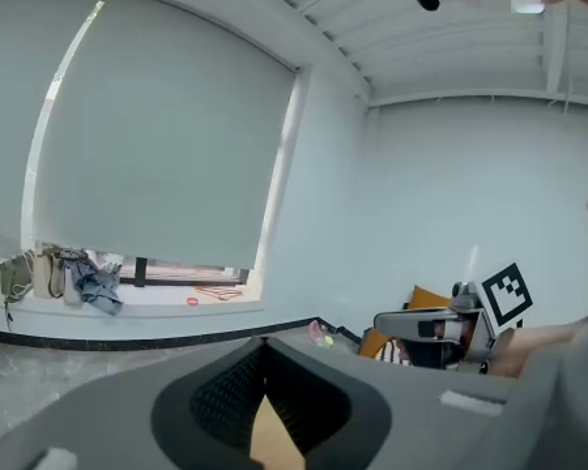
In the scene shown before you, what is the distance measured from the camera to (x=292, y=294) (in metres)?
1.847

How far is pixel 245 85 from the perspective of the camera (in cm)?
132.2

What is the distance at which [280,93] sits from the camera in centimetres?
154.9

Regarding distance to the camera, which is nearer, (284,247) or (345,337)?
(284,247)

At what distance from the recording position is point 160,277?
127.8cm

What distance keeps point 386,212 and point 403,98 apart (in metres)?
1.286

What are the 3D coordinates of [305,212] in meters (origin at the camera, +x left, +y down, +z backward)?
(-0.100, -0.203, -1.750)

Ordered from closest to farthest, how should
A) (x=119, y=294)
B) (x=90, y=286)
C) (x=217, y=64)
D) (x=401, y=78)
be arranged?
(x=90, y=286)
(x=119, y=294)
(x=217, y=64)
(x=401, y=78)

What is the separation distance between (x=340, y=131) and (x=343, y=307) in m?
1.892

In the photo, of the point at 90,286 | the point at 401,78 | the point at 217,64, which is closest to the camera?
the point at 90,286

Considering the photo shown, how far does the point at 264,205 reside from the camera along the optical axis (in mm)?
1659

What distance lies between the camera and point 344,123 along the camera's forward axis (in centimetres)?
192.5

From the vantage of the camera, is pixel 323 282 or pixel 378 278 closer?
pixel 378 278

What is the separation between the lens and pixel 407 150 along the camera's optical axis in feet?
6.223

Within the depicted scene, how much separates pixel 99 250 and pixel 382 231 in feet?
7.875

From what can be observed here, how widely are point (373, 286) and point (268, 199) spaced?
1.374 m

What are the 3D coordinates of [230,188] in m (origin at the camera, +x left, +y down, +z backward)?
(0.475, -0.358, -1.423)

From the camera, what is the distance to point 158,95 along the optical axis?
944 millimetres

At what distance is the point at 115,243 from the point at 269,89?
1.700 meters

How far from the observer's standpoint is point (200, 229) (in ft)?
4.339

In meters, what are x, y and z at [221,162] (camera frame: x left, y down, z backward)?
(0.522, -0.542, -1.338)

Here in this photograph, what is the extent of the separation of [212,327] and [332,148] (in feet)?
6.316
